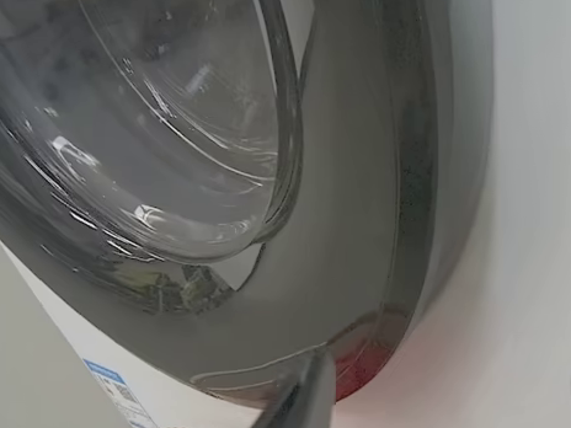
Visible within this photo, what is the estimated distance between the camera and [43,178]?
46.4 cm

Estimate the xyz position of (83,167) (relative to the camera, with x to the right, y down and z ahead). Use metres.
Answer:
(-0.131, -0.029, 0.454)

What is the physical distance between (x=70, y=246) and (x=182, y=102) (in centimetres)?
14.7

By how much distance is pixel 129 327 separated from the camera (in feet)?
1.470

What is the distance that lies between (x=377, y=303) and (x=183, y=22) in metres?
0.176

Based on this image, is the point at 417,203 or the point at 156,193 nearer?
the point at 417,203

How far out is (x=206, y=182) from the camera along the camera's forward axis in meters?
0.392

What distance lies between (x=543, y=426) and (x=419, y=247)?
132 mm

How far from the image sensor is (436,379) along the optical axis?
0.313 m

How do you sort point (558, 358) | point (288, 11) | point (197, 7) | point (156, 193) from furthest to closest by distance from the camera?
point (156, 193) → point (197, 7) → point (558, 358) → point (288, 11)

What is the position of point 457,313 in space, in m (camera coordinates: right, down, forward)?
(0.081, 0.047, 0.277)

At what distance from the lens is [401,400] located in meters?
0.345

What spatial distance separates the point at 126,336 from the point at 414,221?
0.293 meters

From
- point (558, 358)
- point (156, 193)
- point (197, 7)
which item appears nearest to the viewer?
point (558, 358)

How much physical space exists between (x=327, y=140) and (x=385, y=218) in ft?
0.119

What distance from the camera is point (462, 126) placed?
0.203 meters

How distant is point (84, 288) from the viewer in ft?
1.515

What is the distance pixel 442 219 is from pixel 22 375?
0.810 m

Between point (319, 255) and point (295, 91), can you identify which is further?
point (319, 255)

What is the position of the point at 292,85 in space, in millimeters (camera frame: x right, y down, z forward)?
(4, -47, 233)

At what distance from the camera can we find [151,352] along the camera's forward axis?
0.441 metres

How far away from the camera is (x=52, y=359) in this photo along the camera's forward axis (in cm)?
90.2

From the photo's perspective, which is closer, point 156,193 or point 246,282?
point 246,282
